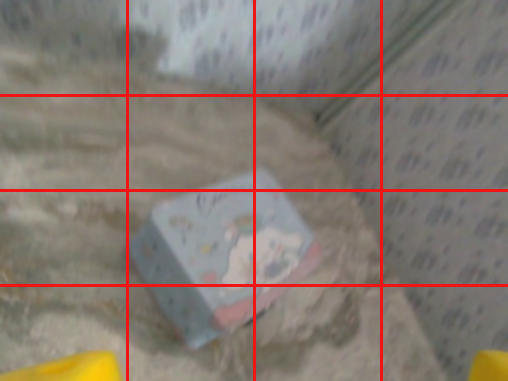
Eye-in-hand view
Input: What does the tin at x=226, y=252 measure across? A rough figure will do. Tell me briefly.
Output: 18 cm wide.
